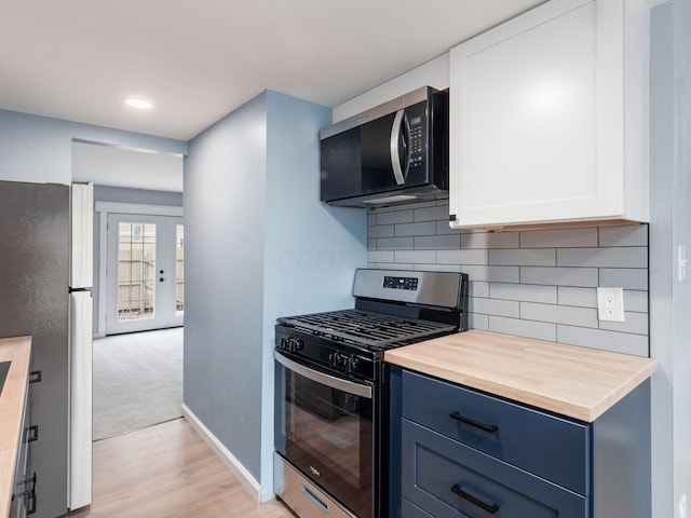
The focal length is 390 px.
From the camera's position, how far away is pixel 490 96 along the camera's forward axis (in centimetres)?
150

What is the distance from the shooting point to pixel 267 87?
2074 mm

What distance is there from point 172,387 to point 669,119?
158 inches

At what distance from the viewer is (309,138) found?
226cm

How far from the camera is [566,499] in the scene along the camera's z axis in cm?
99

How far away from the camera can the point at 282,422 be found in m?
2.04

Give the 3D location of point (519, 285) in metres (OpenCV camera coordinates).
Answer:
(0.77, 0.12, 1.75)

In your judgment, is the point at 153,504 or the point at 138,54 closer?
the point at 138,54

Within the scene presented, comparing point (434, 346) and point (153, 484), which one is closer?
point (434, 346)

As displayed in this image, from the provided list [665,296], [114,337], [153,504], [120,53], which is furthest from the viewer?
[114,337]

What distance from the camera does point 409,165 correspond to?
1736 mm

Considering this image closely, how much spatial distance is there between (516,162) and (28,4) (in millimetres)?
1809

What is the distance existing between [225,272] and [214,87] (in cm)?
106

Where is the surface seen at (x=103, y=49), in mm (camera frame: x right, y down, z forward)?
(-1032, -894, 1679)

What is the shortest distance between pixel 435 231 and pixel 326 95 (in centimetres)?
96

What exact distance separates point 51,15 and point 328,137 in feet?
4.14

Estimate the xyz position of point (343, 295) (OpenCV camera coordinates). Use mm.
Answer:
(-10, 222, 2422)

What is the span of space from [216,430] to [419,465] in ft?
5.58

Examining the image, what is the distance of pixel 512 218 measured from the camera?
56.7 inches

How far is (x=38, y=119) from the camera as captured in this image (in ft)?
8.00

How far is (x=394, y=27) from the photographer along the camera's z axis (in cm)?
153

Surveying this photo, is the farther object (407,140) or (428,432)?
(407,140)

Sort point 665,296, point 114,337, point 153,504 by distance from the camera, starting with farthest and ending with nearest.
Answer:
point 114,337 > point 153,504 > point 665,296
